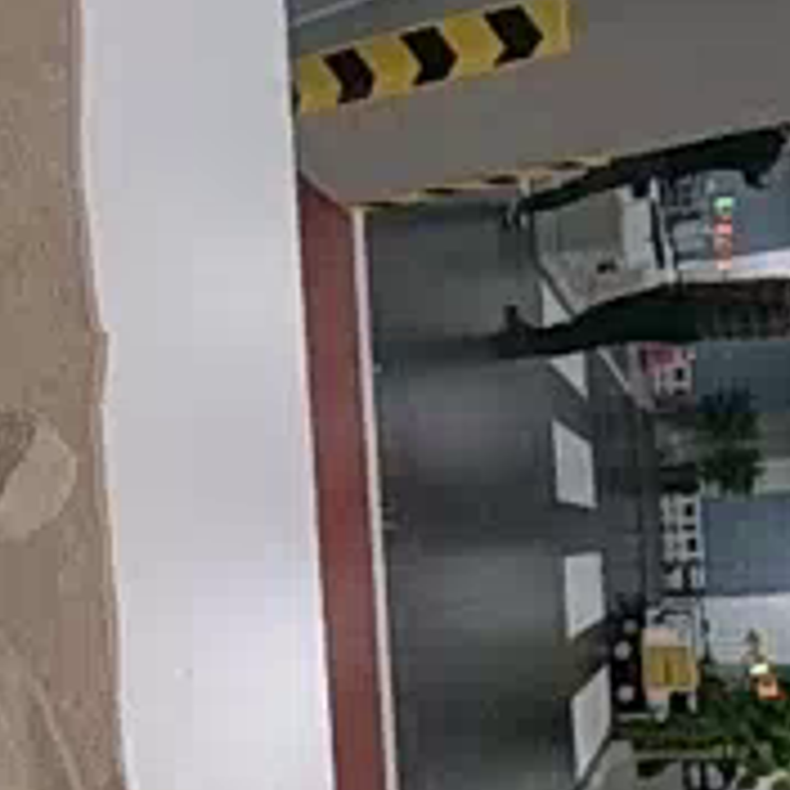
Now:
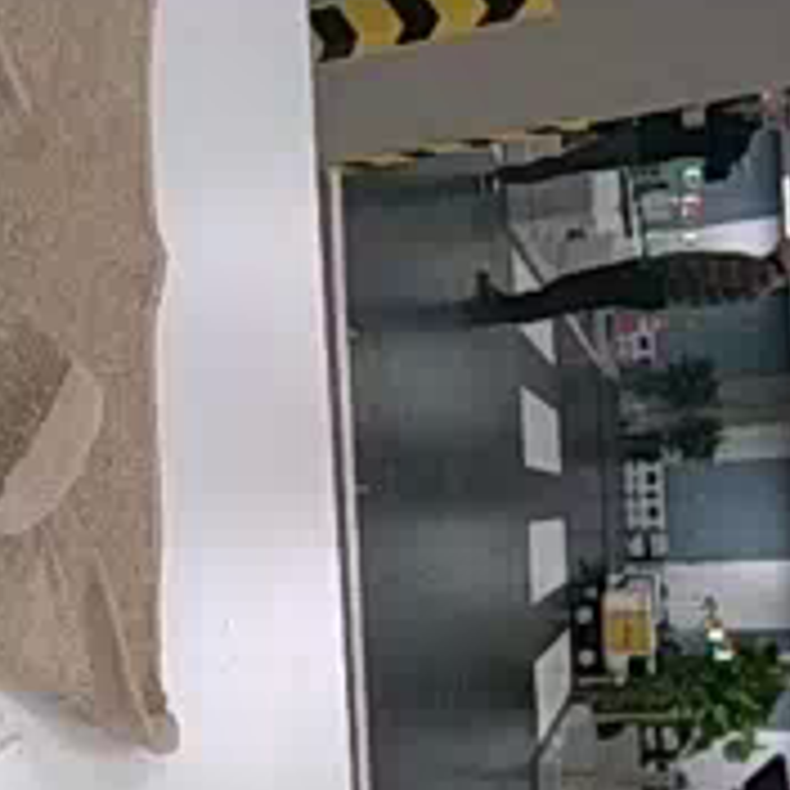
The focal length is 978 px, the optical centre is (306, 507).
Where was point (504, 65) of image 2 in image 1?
[525, 103]
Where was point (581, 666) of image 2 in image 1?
[620, 702]
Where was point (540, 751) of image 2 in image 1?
out of view
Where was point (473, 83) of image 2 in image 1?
[495, 121]
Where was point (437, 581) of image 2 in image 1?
[468, 617]
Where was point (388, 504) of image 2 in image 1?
[415, 541]
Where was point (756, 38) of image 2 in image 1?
[777, 69]
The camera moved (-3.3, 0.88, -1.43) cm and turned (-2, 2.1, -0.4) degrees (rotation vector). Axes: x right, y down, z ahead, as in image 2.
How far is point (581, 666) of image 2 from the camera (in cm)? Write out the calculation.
In image 1: (620, 702)
Lens distortion: small
Corrected for the turn = (620, 702) rotated by (2, -2.1, 0.4) degrees = (578, 667)
Disparity in x = 578 - 581 = -3 px, too small to triangulate
Estimated depth: about 857.6 cm
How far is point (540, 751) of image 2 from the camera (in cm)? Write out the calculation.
In image 1: out of view, so can't triangulate
Estimated depth: about 645.4 cm
